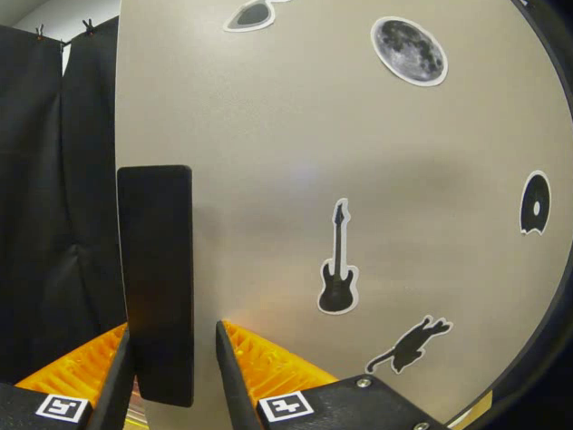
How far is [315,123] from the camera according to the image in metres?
0.145

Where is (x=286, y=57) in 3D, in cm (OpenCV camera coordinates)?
(0.7, -9.5, 13.9)

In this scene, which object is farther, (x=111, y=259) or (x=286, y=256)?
(x=111, y=259)

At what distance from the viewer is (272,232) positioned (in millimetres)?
151

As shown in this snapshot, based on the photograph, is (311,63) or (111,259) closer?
(311,63)

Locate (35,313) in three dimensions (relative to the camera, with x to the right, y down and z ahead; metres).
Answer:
(-0.963, 0.509, 0.803)

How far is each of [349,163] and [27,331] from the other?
1.335 m

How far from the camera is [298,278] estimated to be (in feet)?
0.506

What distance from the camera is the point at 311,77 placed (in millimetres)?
141

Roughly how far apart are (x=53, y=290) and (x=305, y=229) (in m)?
1.187

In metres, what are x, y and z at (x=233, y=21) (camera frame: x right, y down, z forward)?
(-0.019, -0.129, 0.136)

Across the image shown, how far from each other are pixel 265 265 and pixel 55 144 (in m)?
1.012

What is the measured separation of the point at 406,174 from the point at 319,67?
3.07 inches

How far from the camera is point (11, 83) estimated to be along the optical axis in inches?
23.64

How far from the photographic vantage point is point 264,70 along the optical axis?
0.141 m

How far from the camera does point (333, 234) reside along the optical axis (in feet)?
0.497

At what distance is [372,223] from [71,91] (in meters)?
1.102

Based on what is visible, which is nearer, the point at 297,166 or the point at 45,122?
the point at 297,166

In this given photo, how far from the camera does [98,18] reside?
798mm

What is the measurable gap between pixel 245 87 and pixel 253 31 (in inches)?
1.66

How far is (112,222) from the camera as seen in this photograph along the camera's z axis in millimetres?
789
